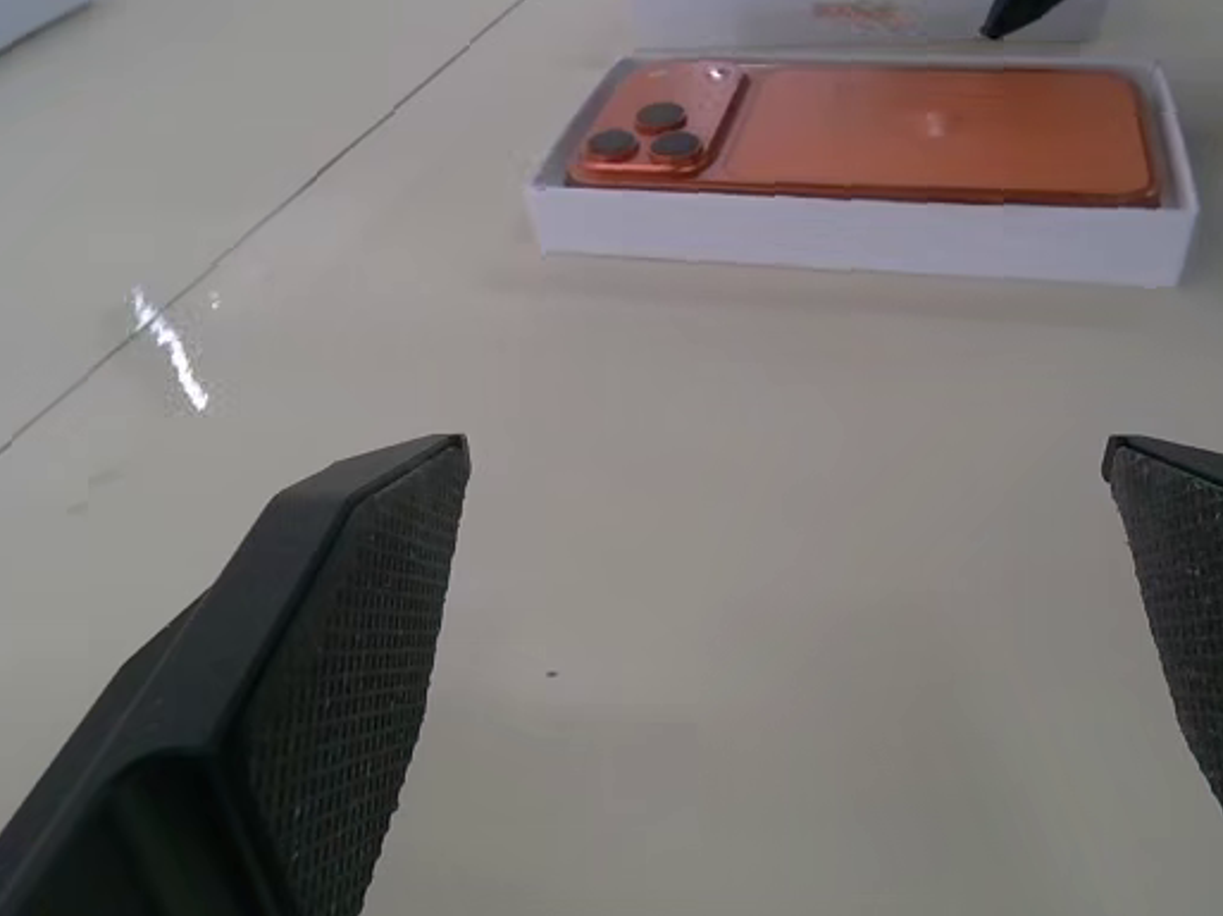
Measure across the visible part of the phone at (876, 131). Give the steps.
Actual span ≈ 15.5 cm
Opposite edges: (593, 123), (1151, 140)
Span in pixels = √((1151 − 593)² + (140 − 123)²) = 558 px
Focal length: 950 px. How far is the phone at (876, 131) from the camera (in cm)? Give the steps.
Depth = focal length × actual span ÷ span in pixels = 950 × 15.5 ÷ 558 = 26.4 cm
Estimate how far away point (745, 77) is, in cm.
29.6
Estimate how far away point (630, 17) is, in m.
0.374
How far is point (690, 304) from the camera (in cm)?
24.6
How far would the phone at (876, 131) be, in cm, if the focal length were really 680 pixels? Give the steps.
Depth = focal length × actual span ÷ span in pixels = 680 × 15.5 ÷ 558 = 18.9 cm
